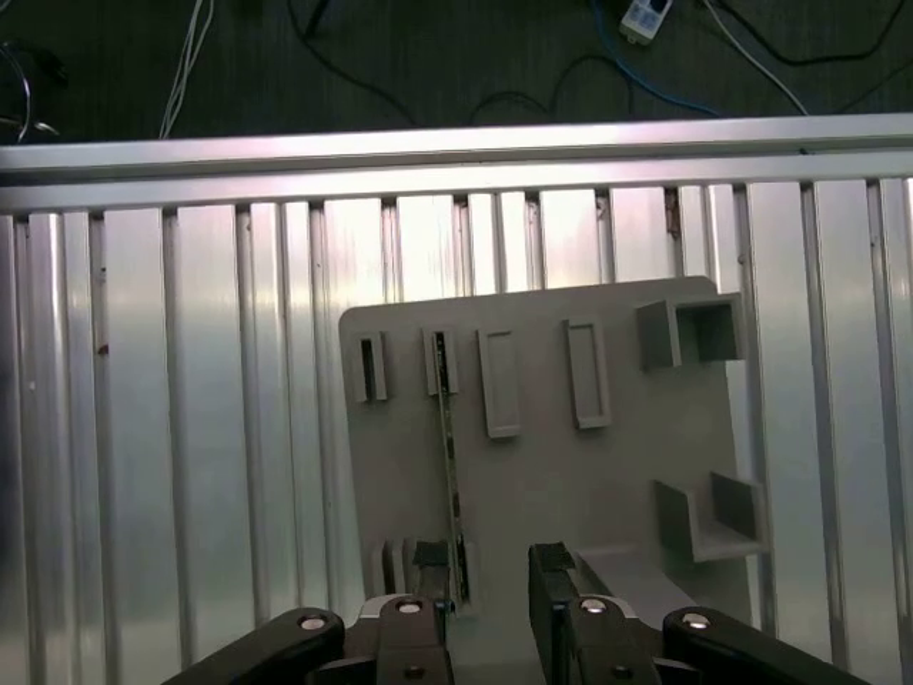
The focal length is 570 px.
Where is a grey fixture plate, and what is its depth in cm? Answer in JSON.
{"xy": [568, 470], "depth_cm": 30.1}
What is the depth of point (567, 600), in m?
0.115
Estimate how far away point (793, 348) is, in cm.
31.8
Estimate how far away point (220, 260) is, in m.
0.308
